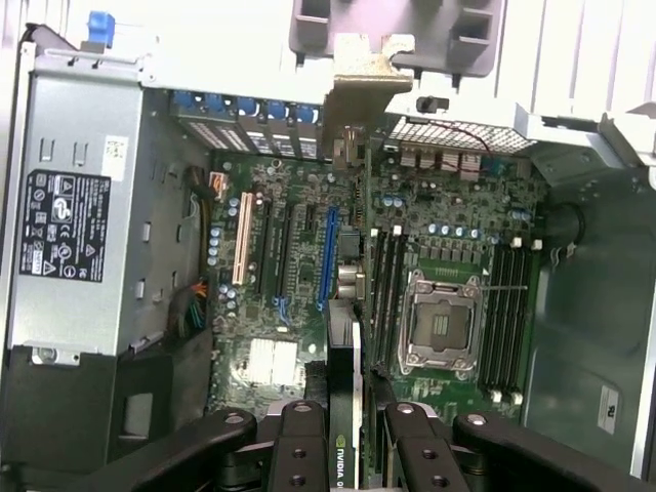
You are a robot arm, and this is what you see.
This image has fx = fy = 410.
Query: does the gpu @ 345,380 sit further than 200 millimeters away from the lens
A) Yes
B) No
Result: B) No
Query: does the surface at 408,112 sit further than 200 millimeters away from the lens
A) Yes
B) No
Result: A) Yes
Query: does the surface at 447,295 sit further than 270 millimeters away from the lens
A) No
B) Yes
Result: B) Yes
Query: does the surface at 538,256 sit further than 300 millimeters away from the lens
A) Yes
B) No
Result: A) Yes
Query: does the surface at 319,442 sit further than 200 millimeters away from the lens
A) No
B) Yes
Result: A) No
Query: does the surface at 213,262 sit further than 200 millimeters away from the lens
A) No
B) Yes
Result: B) Yes
